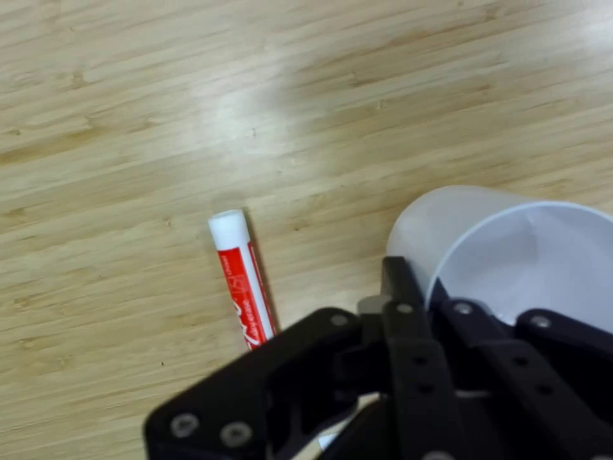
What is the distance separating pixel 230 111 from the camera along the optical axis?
24.1 centimetres

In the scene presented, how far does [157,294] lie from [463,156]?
0.18m

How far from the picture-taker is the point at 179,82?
23.9cm

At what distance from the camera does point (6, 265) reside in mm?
270

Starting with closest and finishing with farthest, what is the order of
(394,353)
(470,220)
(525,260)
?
(394,353)
(470,220)
(525,260)

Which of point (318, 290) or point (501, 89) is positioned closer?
point (501, 89)

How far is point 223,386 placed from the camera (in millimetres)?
96

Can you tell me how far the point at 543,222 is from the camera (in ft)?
0.65

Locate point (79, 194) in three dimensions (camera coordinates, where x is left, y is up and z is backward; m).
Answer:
(0.122, 0.019, -0.257)

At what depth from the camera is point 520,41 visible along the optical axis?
223 millimetres

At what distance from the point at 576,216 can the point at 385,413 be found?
0.12m

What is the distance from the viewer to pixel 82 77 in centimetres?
24.1

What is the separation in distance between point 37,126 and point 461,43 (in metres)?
0.22

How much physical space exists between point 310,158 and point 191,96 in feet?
0.22

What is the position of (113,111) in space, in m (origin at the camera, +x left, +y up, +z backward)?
(0.099, 0.061, -0.244)

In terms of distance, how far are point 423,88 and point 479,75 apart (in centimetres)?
2.8

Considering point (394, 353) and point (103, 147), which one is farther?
point (103, 147)

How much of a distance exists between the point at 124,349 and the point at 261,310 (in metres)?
0.09

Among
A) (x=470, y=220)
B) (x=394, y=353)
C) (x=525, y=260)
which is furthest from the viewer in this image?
(x=525, y=260)

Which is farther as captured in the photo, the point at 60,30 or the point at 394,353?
the point at 60,30

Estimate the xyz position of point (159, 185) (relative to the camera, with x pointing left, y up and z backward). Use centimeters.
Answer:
(7.8, 2.4, -25.3)

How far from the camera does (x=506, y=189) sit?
0.797ft

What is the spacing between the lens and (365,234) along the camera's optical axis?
25.5 centimetres
